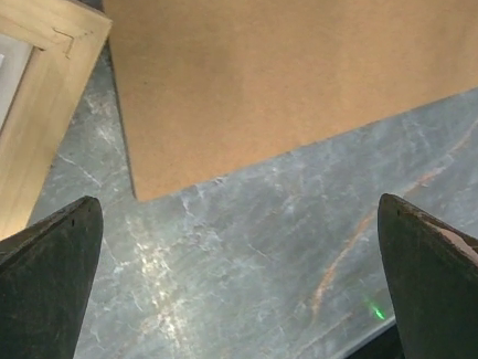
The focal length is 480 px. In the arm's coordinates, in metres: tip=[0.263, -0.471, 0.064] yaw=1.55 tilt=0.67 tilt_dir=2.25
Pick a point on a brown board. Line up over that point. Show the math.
Brown board: at (319, 2)
Spot straight below the gripper: (172, 147)
Gap right in the picture ≈ 0.067 m
Gap up in the picture ≈ 0.048 m
Picture right, in the arm's axes = (cos(yaw), sin(yaw)) = (cos(1.55), sin(1.55)) = (0.021, 1.000)
Picture up, in the arm's axes = (-sin(yaw), cos(yaw)) = (-1.000, 0.021)
Move = gap right · picture right + gap up · picture up = 0.067 · (0.021, 1.000) + 0.048 · (-1.000, 0.021) = (-0.047, 0.068) m
Target = tip + move = (0.263, -0.471) + (-0.047, 0.068) = (0.216, -0.403) m
Length of the move = √((-0.047)² + 0.068²) = 0.083 m
Lined up to begin with (within 0.02 m)? 0.083 ≥ 0.02, so no
